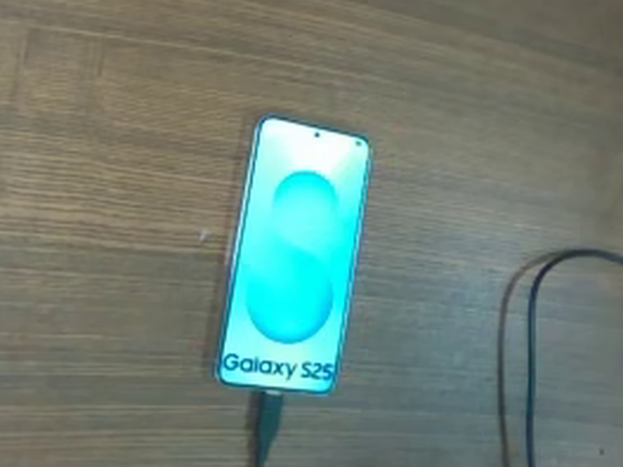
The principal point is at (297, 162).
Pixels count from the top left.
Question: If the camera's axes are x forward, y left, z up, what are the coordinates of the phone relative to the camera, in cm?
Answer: (42.5, -0.9, 0.1)

